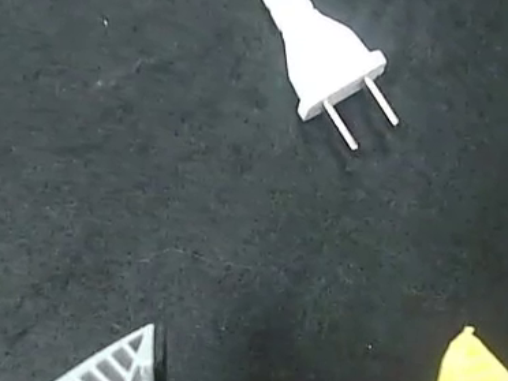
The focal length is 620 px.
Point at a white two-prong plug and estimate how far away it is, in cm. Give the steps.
Position in the image: (331, 64)
Edge pixels: (287, 69), (363, 44)
Apparent size = sqrt((363 - 287)^2 + (69 - 44)^2) = 80 px
Real size ≈ 2.1 cm
Distance from the camera = focal length * real size / apparent size = 620 * 2.1 / 80 = 16.3 cm
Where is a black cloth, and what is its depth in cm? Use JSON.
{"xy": [45, 150], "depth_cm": 16.9}
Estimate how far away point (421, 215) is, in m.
0.170
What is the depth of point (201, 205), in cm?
16.9
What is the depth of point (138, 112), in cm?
17.0
